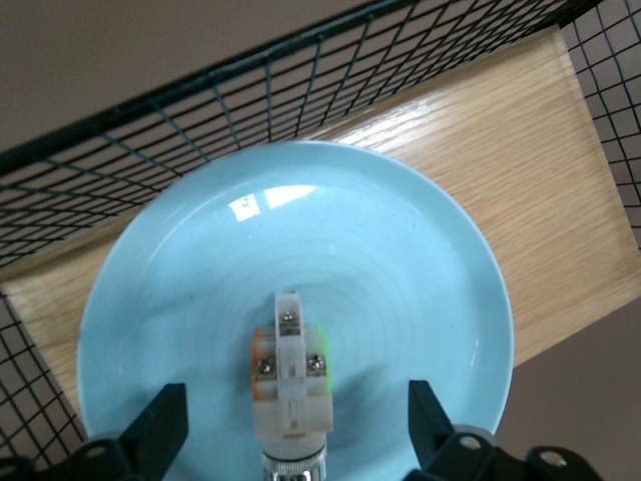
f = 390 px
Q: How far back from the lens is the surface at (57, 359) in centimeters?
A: 16.8cm
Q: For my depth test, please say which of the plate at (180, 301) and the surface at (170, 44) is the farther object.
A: the surface at (170, 44)
